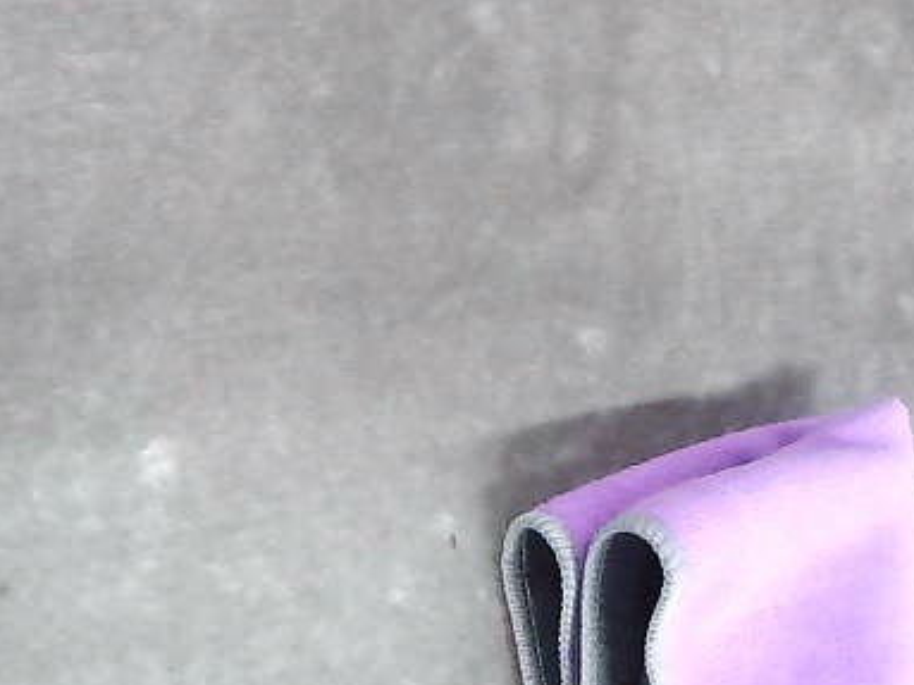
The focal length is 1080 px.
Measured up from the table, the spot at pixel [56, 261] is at 0.0cm.
